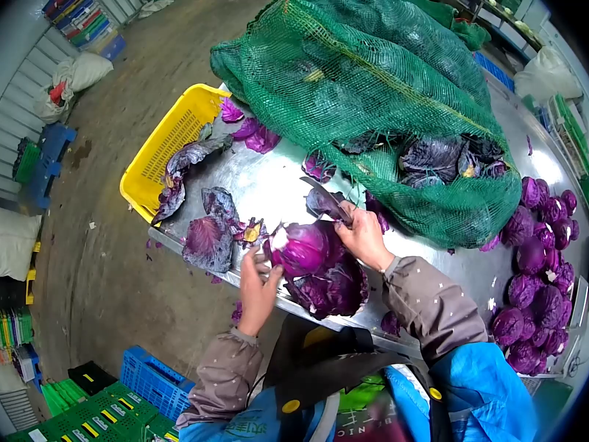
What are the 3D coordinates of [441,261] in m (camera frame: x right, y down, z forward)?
(0.360, 0.095, 0.459)

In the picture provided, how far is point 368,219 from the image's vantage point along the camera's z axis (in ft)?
1.093

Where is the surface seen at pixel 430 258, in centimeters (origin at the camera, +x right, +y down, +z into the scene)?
(32.9, 8.5, 46.5)

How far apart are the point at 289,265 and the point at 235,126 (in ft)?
1.234

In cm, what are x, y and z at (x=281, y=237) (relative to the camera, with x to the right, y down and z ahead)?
(-2.2, 2.7, 38.1)

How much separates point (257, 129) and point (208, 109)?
71.5 centimetres

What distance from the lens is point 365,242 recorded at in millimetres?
330

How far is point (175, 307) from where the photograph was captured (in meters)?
1.215

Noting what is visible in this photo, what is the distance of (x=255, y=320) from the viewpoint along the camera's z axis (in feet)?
1.078

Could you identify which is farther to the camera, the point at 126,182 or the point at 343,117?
the point at 126,182

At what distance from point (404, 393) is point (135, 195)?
1.047m

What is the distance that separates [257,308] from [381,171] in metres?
0.399

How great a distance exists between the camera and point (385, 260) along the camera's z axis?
0.319 m

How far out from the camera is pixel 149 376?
3.272 feet

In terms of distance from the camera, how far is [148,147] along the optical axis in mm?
777

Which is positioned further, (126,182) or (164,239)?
(126,182)

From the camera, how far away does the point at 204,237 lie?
462 mm

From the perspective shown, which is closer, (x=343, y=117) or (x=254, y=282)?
(x=254, y=282)

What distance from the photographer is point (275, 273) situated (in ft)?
1.189

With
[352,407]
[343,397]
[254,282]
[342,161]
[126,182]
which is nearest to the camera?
[352,407]

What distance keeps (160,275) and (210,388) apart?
4.045 ft

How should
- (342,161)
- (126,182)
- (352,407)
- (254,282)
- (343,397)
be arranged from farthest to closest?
(126,182) → (342,161) → (254,282) → (343,397) → (352,407)

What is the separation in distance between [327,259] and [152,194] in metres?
0.853
